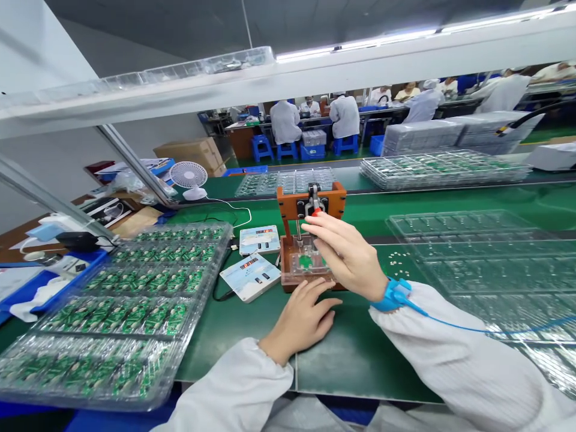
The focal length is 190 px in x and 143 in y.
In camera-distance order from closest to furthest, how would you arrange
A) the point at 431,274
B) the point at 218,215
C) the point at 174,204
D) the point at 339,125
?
1. the point at 431,274
2. the point at 218,215
3. the point at 174,204
4. the point at 339,125

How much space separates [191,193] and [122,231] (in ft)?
1.169

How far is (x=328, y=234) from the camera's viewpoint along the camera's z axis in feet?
0.748

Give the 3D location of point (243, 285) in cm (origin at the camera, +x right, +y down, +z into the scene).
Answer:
(-10.3, 21.5, 42.9)

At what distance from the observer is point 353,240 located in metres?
0.229

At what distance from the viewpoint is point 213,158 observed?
2.109 metres

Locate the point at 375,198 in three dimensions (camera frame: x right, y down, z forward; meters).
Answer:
(0.428, -0.117, 0.952)

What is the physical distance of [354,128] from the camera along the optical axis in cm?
315.6

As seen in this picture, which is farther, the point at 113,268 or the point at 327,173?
the point at 327,173

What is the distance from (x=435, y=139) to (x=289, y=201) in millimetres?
2326

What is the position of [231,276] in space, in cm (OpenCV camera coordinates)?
(-14.0, 19.9, 45.9)

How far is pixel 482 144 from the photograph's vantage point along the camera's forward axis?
1.879 meters

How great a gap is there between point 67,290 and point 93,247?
16.4 cm

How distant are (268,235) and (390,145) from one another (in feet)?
6.971

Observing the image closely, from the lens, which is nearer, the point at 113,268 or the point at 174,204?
the point at 113,268

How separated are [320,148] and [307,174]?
2.914 metres

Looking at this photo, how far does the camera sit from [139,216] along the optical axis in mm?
831

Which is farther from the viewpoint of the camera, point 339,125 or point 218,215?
point 339,125

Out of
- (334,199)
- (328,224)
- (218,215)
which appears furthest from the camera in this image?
(218,215)

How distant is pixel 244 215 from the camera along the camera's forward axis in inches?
29.44

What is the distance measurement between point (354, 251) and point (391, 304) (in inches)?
3.90

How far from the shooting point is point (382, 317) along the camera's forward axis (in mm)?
247

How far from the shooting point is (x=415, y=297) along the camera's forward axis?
9.43 inches
